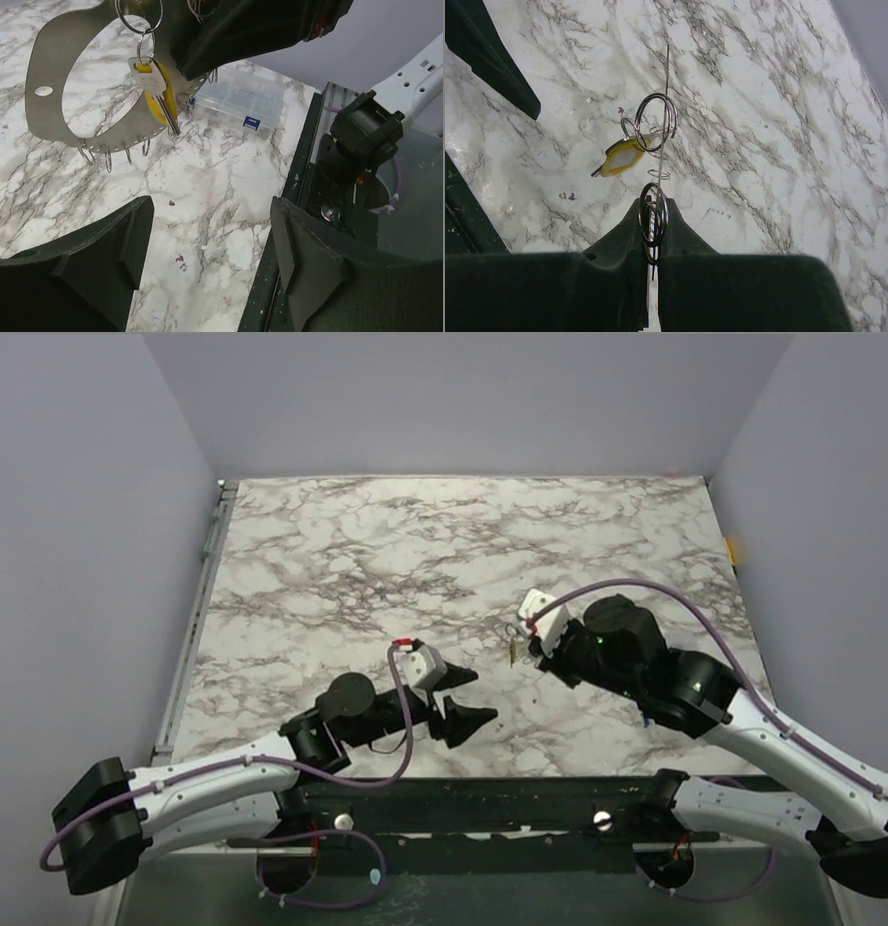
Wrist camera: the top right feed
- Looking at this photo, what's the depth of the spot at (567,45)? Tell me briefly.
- 37.0 cm or so.
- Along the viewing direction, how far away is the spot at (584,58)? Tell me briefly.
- The spot at (584,58) sits about 37.5 cm away.
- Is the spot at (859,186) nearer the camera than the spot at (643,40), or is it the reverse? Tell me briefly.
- The spot at (643,40) is closest.
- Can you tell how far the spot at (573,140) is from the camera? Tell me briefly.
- Depth: 35.8 cm.
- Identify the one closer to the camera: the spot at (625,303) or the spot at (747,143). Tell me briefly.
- The spot at (625,303) is nearer.
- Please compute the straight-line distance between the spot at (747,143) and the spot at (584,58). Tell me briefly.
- About 27.8 cm.
